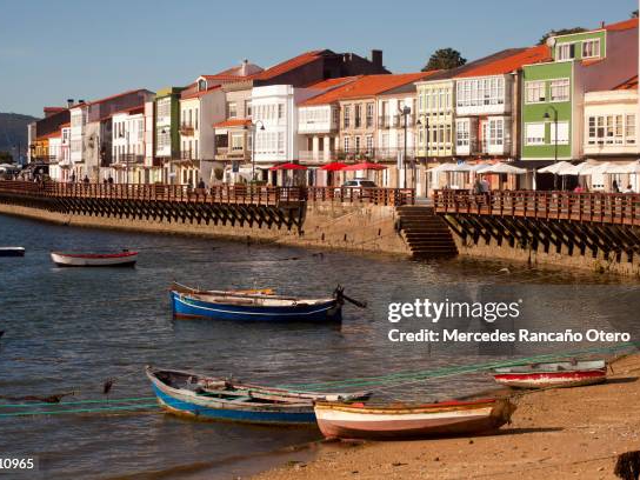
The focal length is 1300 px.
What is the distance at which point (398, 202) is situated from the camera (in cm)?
7535

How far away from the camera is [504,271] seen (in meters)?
61.5

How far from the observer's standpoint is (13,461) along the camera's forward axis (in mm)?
27932

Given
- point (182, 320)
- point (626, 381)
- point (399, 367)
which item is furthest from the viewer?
point (182, 320)

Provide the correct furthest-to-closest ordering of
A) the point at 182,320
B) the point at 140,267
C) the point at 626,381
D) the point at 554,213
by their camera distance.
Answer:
1. the point at 140,267
2. the point at 554,213
3. the point at 182,320
4. the point at 626,381

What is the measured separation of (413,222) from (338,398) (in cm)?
4612

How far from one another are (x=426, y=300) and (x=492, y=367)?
2.74 metres

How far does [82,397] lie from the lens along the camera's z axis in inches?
1350

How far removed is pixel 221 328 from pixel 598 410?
21.3 meters

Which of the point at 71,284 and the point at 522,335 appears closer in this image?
the point at 522,335

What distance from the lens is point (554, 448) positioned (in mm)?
24850

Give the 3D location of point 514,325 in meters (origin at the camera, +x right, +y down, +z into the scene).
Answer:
(5.45, 2.39, 36.45)

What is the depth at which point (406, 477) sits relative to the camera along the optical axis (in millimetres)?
23748

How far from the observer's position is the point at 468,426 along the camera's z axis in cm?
2631

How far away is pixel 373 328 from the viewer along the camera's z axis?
46.6 m

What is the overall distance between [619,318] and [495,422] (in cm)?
1874

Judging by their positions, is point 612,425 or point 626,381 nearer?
point 612,425

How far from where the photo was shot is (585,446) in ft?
80.7

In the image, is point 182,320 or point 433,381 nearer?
point 433,381

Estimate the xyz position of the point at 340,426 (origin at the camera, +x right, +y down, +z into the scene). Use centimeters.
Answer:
(43, 388, 2710)

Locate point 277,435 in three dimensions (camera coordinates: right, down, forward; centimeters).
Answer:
(-96, 440, 2920)

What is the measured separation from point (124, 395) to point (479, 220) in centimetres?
3799

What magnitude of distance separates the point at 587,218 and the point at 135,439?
1256 inches
